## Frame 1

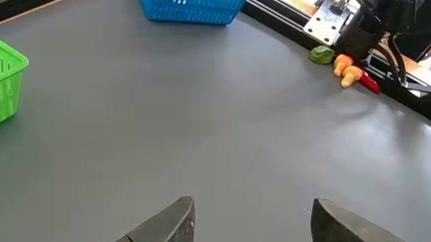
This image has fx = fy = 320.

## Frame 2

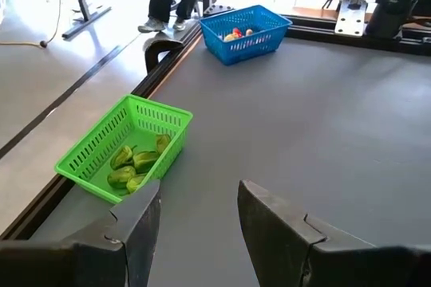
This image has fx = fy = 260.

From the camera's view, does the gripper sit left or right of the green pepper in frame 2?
right
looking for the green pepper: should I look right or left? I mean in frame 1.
right
